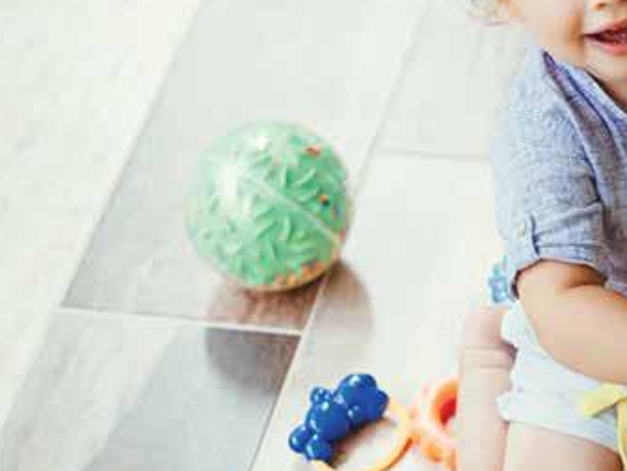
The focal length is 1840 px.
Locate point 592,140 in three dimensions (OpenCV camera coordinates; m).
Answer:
(0.20, -0.07, 1.32)

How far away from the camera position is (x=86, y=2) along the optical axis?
2048 mm

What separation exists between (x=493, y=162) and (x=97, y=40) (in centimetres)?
76

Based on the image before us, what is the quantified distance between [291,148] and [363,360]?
0.66 feet

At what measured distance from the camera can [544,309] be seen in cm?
132

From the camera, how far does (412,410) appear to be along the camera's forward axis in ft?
5.24

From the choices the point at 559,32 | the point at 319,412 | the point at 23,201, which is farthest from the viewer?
the point at 23,201

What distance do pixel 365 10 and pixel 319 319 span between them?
0.41 metres

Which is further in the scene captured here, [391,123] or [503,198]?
[391,123]

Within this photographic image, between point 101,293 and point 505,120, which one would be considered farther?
point 101,293

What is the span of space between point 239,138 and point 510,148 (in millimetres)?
365

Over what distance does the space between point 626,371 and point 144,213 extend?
656mm

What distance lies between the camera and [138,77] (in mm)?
1955

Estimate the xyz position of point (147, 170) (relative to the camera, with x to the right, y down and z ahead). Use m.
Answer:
(-0.16, -0.07, 1.86)

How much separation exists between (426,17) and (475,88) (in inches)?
4.7

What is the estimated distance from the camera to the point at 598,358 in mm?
1312

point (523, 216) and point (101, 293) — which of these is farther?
point (101, 293)

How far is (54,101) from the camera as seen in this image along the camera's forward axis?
196cm

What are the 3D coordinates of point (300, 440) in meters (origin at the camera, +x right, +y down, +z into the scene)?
(-0.01, 0.17, 1.58)

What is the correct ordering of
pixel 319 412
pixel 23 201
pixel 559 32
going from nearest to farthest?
1. pixel 559 32
2. pixel 319 412
3. pixel 23 201

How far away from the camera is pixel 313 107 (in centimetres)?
187

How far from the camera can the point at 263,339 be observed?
1.69 metres

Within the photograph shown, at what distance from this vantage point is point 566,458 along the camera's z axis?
1.44 meters
